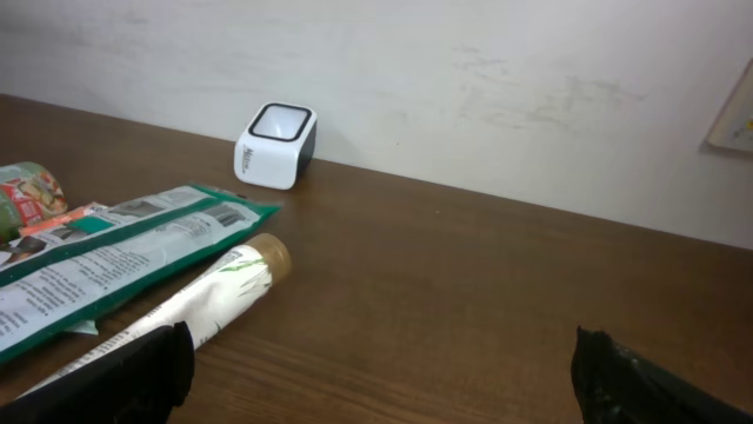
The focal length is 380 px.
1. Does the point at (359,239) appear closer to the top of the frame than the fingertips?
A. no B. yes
B. yes
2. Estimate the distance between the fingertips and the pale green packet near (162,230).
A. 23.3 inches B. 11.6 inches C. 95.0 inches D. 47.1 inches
B. 11.6 inches
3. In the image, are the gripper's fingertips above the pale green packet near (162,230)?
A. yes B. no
B. no
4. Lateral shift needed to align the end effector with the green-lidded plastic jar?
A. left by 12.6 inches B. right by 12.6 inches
A. left by 12.6 inches
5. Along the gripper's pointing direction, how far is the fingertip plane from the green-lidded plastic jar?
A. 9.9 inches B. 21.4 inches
A. 9.9 inches
